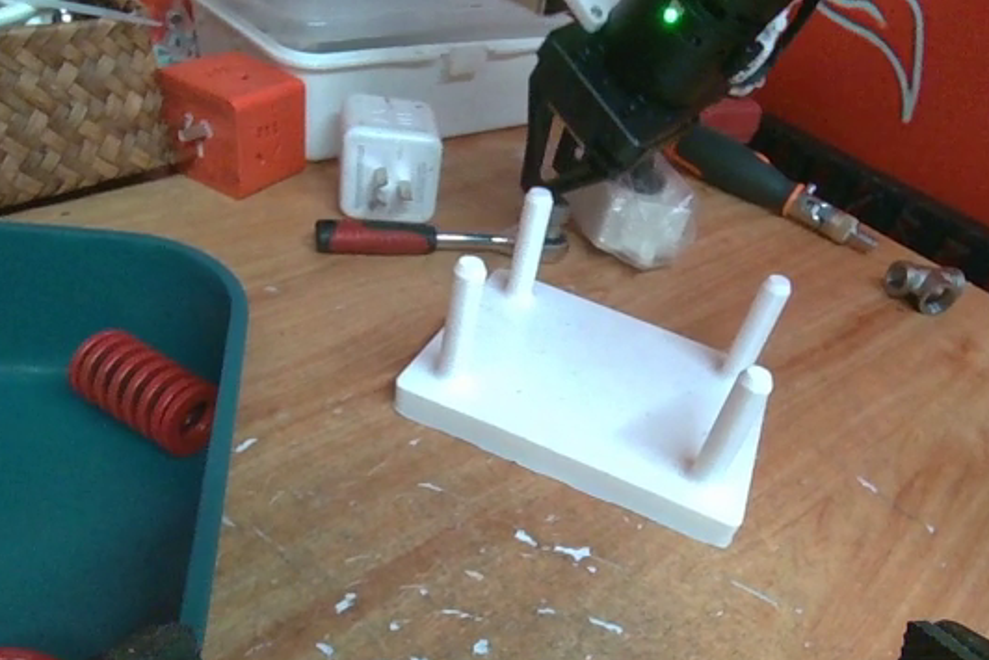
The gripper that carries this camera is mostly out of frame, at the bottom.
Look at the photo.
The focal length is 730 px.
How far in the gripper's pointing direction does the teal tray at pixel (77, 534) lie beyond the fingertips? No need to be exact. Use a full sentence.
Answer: In the pointing direction, the distance still to close between the jaws and the teal tray at pixel (77, 534) is 13 cm.
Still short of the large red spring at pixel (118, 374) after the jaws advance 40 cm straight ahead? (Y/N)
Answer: N
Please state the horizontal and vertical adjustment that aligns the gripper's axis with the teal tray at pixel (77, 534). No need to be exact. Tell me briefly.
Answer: You'd move 16 cm to the left and 7 cm down.
